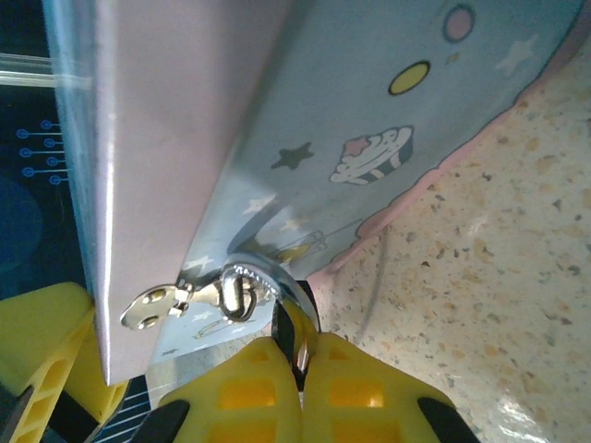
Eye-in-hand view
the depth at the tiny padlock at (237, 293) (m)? 0.090 metres.
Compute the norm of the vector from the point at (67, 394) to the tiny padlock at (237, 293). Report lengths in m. 0.146 metres.
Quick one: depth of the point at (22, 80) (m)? 0.666 metres.
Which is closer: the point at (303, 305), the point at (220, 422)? The point at (220, 422).
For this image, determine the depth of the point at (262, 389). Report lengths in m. 0.071 metres.
